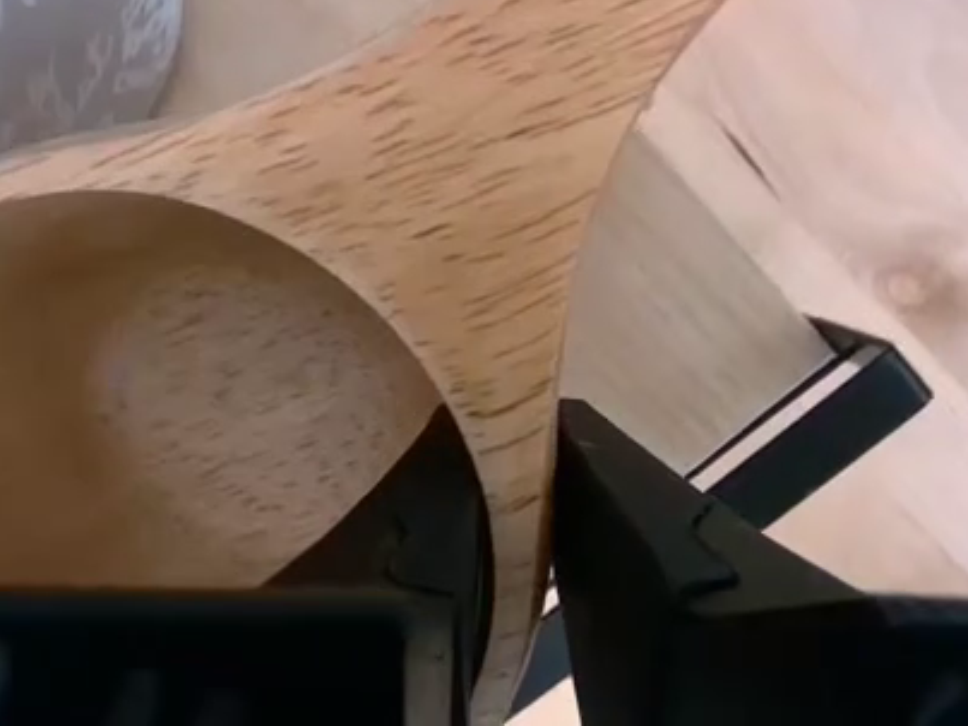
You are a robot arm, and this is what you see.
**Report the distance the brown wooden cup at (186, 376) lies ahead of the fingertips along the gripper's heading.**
1.7 centimeters

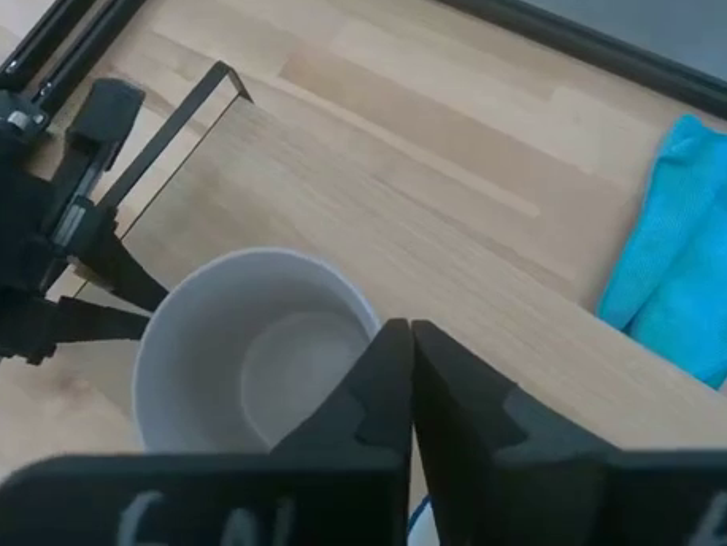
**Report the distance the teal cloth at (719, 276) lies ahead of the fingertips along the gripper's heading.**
25.6 centimeters

